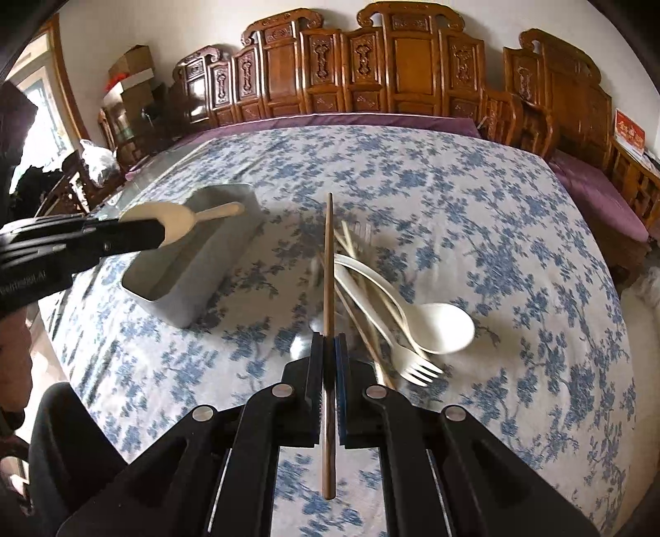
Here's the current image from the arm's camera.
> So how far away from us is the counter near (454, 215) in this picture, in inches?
Looks like 12.3 in.
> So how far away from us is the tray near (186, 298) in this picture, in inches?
Looks like 9.3 in.
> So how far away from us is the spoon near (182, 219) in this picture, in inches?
Looks like 5.9 in.
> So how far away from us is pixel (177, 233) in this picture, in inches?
Looks like 5.6 in.
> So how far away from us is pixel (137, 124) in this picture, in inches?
Looks like 47.3 in.
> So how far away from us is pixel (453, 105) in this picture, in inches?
Looks like 34.8 in.
